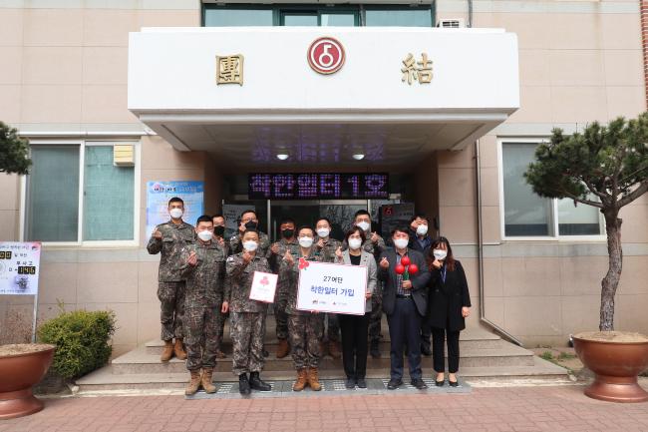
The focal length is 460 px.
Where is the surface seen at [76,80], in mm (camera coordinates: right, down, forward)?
(-4372, -2393, 8070)

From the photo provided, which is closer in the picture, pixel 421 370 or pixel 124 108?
pixel 421 370

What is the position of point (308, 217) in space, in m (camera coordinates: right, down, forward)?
(-0.34, 0.04, 9.93)

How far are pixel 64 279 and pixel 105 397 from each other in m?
2.95

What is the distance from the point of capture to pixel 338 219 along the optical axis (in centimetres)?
997

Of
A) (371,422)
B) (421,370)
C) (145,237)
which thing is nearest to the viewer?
(371,422)

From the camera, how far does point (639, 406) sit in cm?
516

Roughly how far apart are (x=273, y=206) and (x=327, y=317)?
13.2ft

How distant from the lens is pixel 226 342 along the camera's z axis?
6887 mm

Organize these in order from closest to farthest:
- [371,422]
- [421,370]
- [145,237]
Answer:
1. [371,422]
2. [421,370]
3. [145,237]

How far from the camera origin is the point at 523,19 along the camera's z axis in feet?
27.8

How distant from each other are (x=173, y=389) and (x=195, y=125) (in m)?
3.59

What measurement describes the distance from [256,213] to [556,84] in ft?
20.9

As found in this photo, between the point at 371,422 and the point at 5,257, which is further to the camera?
the point at 5,257

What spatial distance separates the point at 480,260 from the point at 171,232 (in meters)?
5.30

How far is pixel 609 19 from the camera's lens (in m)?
8.57

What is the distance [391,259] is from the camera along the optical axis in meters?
5.68

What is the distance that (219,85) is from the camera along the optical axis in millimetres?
6035

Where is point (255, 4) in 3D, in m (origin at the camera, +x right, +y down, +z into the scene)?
(-1.31, -4.05, 8.76)

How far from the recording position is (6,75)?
8.02 metres

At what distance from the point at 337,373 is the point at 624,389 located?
11.3 ft

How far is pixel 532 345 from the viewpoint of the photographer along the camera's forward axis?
26.7ft

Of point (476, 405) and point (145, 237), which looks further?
point (145, 237)
